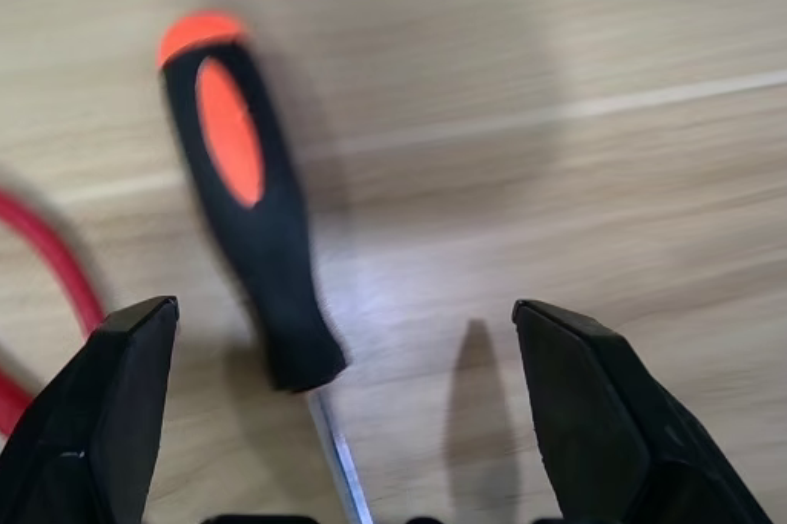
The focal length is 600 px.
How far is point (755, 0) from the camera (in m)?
0.16
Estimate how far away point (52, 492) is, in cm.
7.7
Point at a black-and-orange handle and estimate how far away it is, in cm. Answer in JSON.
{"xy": [232, 140], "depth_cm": 12.8}
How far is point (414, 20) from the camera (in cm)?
15.6
